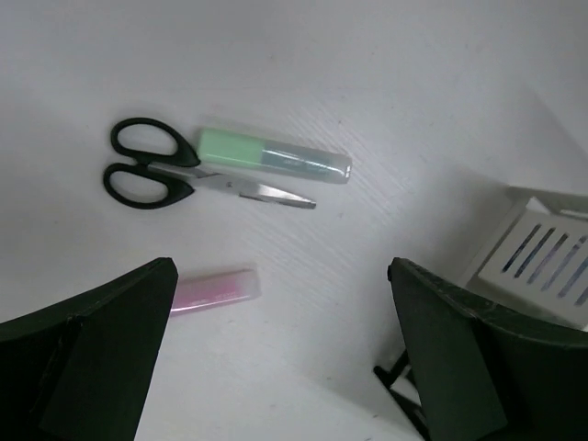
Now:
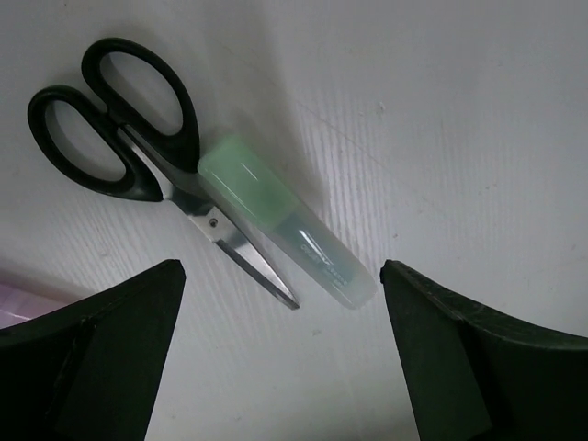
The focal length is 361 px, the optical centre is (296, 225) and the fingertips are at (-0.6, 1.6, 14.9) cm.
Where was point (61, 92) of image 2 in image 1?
[111, 167]
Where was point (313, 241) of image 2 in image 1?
[288, 154]
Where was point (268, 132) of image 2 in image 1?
[223, 115]
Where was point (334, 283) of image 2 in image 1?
[320, 171]
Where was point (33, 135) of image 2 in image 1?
[115, 198]
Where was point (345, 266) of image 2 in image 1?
[321, 157]
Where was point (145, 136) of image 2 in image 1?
[162, 161]
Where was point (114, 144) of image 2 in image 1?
[151, 176]
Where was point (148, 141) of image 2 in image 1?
[165, 162]
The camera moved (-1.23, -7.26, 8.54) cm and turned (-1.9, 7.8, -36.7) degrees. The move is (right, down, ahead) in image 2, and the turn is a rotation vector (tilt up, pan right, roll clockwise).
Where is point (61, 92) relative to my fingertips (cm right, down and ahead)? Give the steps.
In image 1: (111, 167)
Lens distortion: small
With the camera's turn undone = (111, 167) rotated by (1.9, -7.8, 36.7) degrees = (129, 27)
Parallax in x = 129 - 61 = 68 px
Pixels from centre = 129 - 296 = -167 px
Depth = (focal length · move right - pixels from centre · move ahead) / parallax = (361 · (-1.23) - (-167) · 8.54) / 68 = (-444.03 - (-1426.18)) / 68 = 982.15 / 68 = 14.4 cm
Right of the camera ≈ -9.5 cm
Down from the camera ≈ -5.4 cm
From the fingertips = (right, down, depth) - fingertips = (-9.5, -5.4, 14.4) - (-0.6, 1.6, 14.9) = (-8.9, -7.0, -0.5) cm
Between the fingers? no
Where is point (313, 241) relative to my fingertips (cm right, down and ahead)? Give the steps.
In image 1: (288, 154)
Lens distortion: small
With the camera's turn undone = (288, 154) rotated by (1.9, -7.8, 36.7) degrees = (290, 136)
Parallax in y = 136 - 241 = -105 px
Pixels from centre = 136 - 225 = -89 px
Depth = (focal length · move down - pixels from centre · move ahead) / parallax = (361 · (-7.26) - (-89) · 8.54) / (-105) = (-2620.86 - (-760.06)) / (-105) = -1860.8 / (-105) = 17.7 cm
Right of the camera = (x - centre x) · depth / focal length = (313 - 296) · 17.7 / 361 = 0.8 cm
Down from the camera = (y - centre y) · depth / focal length = (241 - 225) · 17.7 / 361 = 0.8 cm
From the fingertips = (right, down, depth) - fingertips = (0.8, 0.8, 17.7) - (-0.6, 1.6, 14.9) = (1.4, -0.8, 2.8) cm
Between the fingers? no
